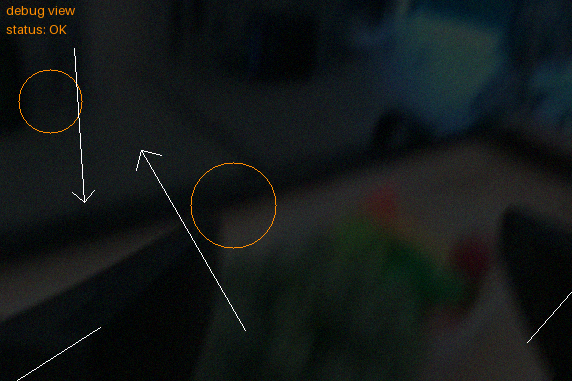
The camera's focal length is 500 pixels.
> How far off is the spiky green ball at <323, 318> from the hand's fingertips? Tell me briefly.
About 5.1 inches straight-line.
